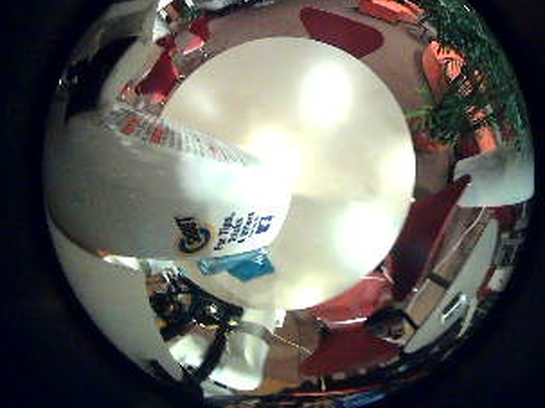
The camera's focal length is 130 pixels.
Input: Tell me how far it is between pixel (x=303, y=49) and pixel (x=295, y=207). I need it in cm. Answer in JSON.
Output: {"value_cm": 53.1}
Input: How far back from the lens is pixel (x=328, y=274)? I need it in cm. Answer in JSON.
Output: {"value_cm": 29.8}
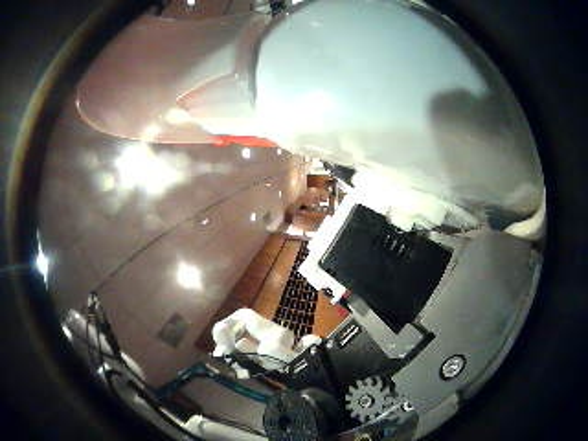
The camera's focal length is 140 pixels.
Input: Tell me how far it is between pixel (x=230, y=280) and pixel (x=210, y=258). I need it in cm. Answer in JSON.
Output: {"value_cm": 91.3}
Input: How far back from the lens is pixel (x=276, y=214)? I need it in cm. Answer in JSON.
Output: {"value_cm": 488.5}
